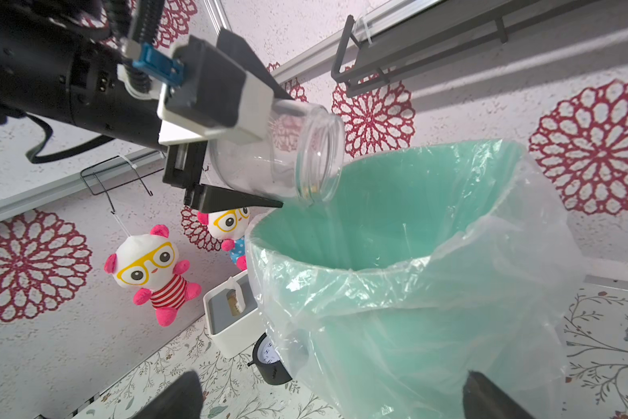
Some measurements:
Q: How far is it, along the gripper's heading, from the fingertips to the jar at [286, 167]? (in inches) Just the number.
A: 5.8
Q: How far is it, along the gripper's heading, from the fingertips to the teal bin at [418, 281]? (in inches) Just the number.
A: 1.7
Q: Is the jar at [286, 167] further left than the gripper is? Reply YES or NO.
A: YES
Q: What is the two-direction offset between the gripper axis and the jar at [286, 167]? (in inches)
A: left 1.5, up 1.5
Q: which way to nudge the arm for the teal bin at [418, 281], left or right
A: right
